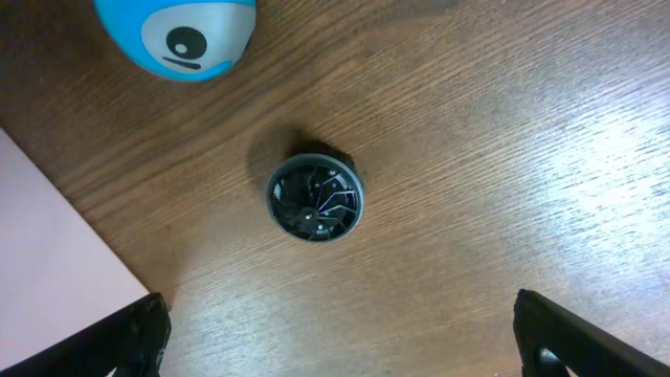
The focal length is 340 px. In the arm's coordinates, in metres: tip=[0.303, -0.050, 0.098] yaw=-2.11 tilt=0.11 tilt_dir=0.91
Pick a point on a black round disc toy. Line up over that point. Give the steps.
Black round disc toy: pixel (315, 187)
Spot straight below the gripper: (352, 187)
Error right in the image ~ -0.018 m
Error up in the image ~ 0.000 m
Image right, in the arm's axes = (cos(yaw), sin(yaw)) = (cos(-2.11), sin(-2.11)) = (-0.513, -0.858)
Image up, in the arm's axes = (-sin(yaw), cos(yaw)) = (0.858, -0.513)
Move = error right * image right + error up * image up = -0.018 * (-0.513, -0.858) + 0.000 * (0.858, -0.513) = (0.009, 0.015) m
Goal = tip + move = (0.303, -0.050) + (0.009, 0.015) = (0.312, -0.035) m
Length of the move = sqrt(0.009**2 + 0.015**2) = 0.017 m
Lined up before moving (within 0.02 m)? 0.017 < 0.02, so yes
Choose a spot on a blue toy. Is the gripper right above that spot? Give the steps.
Blue toy: pixel (182, 37)
Spot straight below the gripper: (352, 187)
Error right in the image ~ -0.061 m
Error up in the image ~ 0.071 m
Image right, in the arm's axes = (cos(yaw), sin(yaw)) = (cos(-2.11), sin(-2.11)) = (-0.513, -0.858)
Image up, in the arm's axes = (-sin(yaw), cos(yaw)) = (0.858, -0.513)
Move = error right * image right + error up * image up = -0.061 * (-0.513, -0.858) + 0.071 * (0.858, -0.513) = (0.092, 0.016) m
Goal = tip + move = (0.303, -0.050) + (0.092, 0.016) = (0.395, -0.034) m
Length of the move = sqrt(0.092**2 + 0.016**2) = 0.093 m
Lined up (within 0.02 m)? 0.093 >= 0.02, so no
